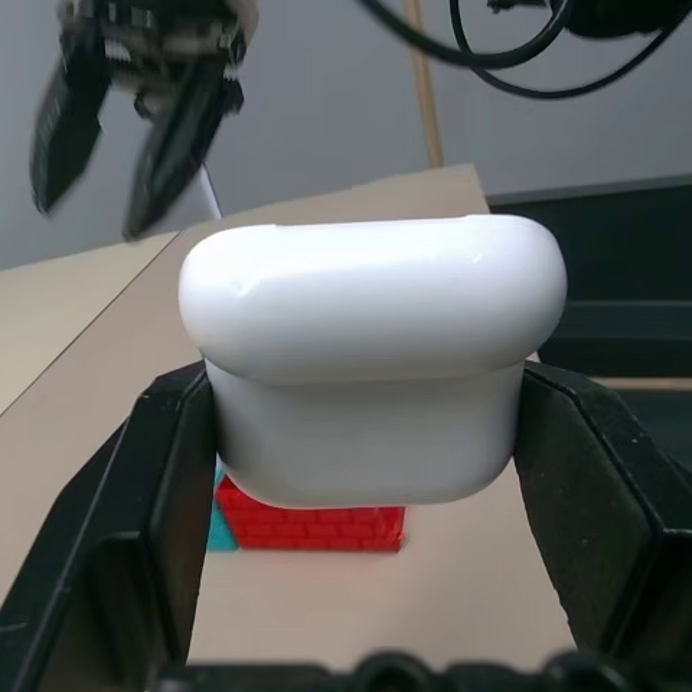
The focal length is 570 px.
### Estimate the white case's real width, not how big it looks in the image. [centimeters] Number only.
4.5

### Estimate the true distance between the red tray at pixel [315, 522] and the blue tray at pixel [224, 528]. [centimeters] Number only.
4.1

